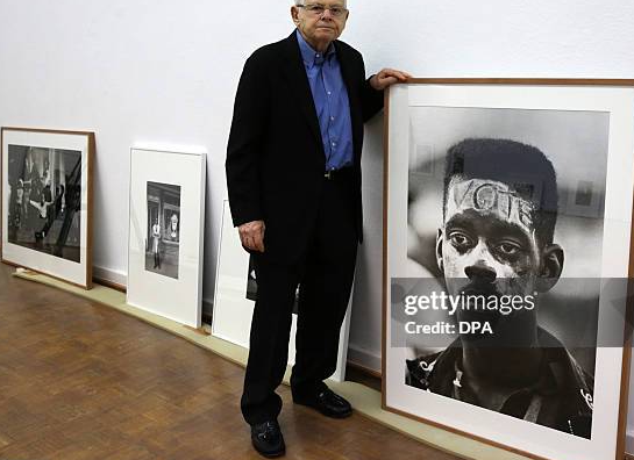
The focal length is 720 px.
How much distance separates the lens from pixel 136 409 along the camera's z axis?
10.0 ft

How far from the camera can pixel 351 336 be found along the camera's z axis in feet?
11.4

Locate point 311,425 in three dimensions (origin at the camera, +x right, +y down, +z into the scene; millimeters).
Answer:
(-23, 790, 2917)

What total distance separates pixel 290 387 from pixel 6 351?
4.95 ft

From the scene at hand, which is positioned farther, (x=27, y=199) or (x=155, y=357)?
(x=27, y=199)

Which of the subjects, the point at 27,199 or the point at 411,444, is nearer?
the point at 411,444

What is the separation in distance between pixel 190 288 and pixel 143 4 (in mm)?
1709

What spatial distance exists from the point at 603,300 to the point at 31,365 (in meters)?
2.61

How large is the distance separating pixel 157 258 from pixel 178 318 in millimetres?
407

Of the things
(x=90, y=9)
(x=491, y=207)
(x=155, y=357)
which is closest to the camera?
(x=491, y=207)

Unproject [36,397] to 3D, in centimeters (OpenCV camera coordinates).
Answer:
(-122, 73, 316)

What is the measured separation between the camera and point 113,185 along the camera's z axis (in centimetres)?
473

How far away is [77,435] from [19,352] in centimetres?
101

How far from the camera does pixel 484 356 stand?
272cm

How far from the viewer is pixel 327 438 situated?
2813mm

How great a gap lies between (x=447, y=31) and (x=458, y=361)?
1.29m

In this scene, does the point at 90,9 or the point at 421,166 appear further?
the point at 90,9

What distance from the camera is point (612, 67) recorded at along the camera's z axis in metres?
2.42

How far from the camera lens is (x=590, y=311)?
8.08 ft

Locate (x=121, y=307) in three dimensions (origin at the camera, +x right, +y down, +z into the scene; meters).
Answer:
(-1.17, 0.46, 4.36)

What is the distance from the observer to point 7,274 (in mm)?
5114

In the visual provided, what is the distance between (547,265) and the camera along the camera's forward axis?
8.36 feet

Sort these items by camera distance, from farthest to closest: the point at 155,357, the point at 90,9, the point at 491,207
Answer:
1. the point at 90,9
2. the point at 155,357
3. the point at 491,207
